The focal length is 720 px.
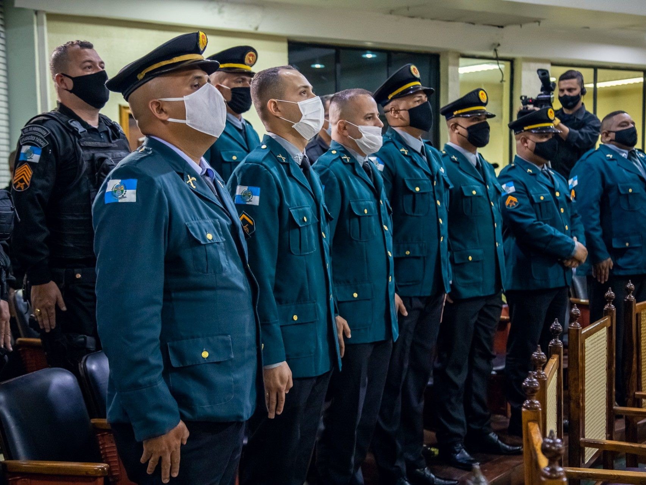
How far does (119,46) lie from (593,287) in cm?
352

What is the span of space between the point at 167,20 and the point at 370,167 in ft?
9.91

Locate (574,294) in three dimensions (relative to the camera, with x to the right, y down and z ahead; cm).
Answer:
(167, 35, 474)

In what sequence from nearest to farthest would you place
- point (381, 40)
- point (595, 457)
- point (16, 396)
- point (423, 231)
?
point (16, 396) < point (595, 457) < point (423, 231) < point (381, 40)

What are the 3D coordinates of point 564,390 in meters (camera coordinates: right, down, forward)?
(1.43, 0.88, 4.24)

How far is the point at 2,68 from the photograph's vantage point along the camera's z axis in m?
4.71

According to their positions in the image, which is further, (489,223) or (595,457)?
(489,223)

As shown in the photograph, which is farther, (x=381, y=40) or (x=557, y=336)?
(x=381, y=40)

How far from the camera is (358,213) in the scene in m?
2.52

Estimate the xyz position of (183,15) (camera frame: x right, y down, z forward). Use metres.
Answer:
(-1.00, -1.63, 5.18)

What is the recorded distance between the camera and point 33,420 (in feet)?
6.56

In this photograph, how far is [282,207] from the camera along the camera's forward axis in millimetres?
2115

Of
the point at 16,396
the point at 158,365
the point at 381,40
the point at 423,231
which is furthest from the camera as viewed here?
the point at 381,40

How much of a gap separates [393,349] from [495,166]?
2.95 m

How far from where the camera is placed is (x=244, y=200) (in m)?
2.10

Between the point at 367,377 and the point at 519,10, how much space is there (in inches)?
175

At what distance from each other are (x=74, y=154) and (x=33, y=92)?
2456mm

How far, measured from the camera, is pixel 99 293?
1.48 m

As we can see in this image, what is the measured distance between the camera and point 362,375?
8.18 feet

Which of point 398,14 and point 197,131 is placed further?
point 398,14

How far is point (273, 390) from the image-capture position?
1946 millimetres

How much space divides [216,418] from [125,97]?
2.53 feet

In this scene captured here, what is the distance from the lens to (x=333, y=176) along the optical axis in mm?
2560
